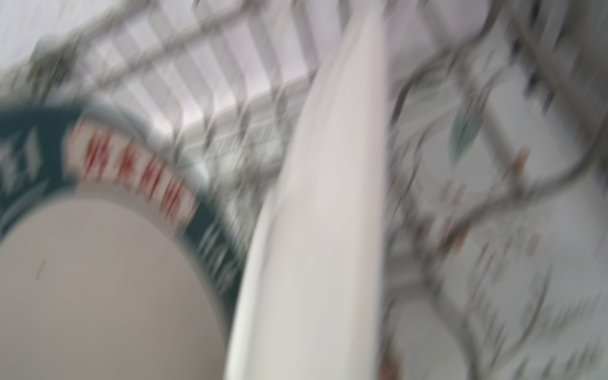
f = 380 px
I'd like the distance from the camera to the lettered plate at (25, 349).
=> approximately 3.3 inches
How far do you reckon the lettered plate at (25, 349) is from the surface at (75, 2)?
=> approximately 9.7 inches
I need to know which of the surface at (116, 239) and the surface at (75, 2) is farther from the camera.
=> the surface at (75, 2)
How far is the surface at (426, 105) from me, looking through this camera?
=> approximately 10.4 inches
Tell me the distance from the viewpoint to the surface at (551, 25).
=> approximately 11.3 inches
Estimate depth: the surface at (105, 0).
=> approximately 10.1 inches
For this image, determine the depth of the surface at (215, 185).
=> approximately 10.6 inches
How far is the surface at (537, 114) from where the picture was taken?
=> approximately 9.6 inches
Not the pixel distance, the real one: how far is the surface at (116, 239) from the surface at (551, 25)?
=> approximately 11.5 inches
